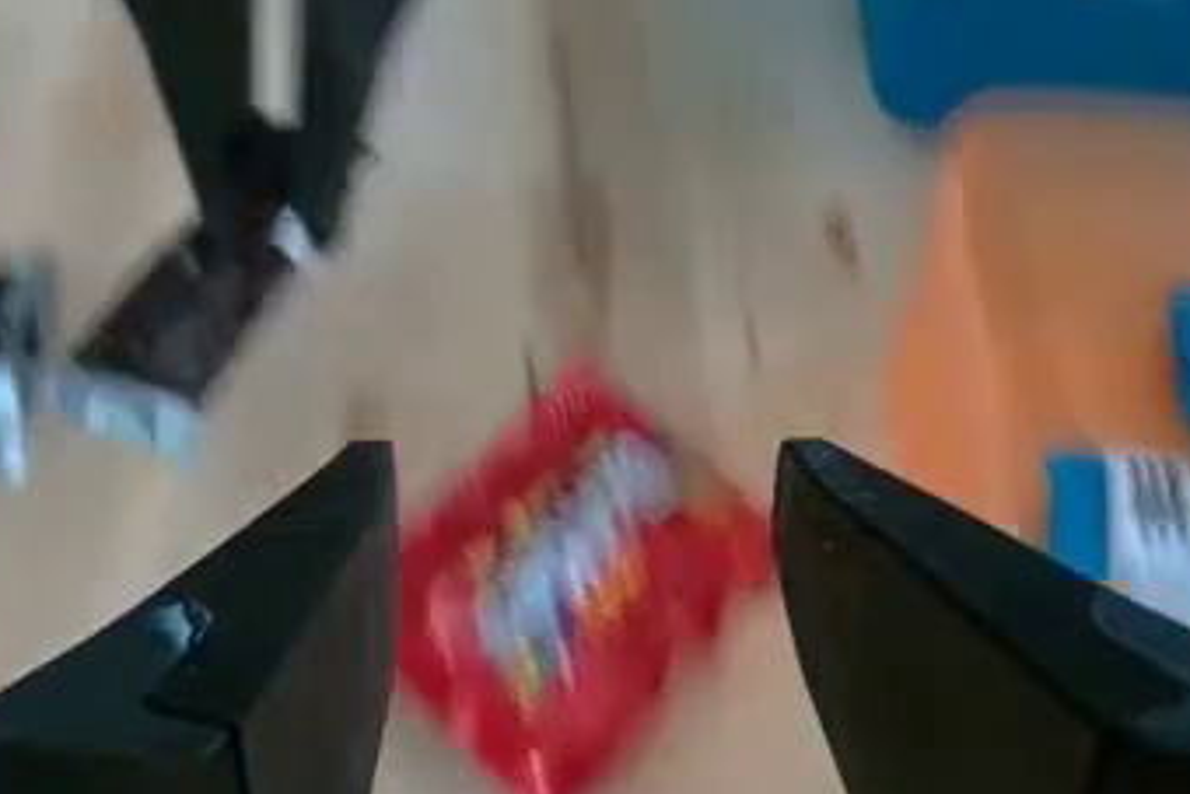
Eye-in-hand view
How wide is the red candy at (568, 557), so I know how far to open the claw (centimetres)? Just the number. 7.9
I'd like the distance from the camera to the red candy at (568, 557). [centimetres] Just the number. 23.9
